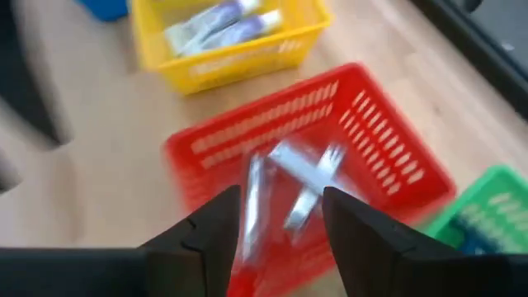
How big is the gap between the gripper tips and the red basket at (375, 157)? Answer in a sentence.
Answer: From the end effector fingertips to the red basket at (375, 157) it is 5.0 inches.
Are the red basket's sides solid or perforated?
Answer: Perforated
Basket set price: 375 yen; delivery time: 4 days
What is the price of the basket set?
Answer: The basket set costs 375 yen.
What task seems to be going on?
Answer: The gripper seems to be sorting items into or picking them out of colored baskets.
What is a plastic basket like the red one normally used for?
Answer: It is normally used for storing and organizing small items.
